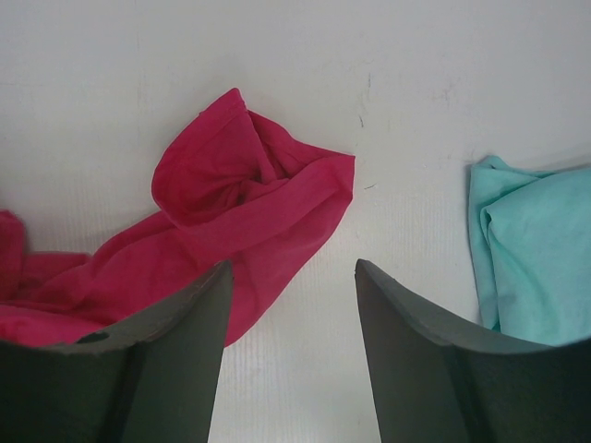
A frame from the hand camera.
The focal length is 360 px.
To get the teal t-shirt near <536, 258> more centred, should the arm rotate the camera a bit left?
no

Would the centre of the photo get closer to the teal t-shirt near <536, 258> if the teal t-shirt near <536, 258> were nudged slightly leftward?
yes

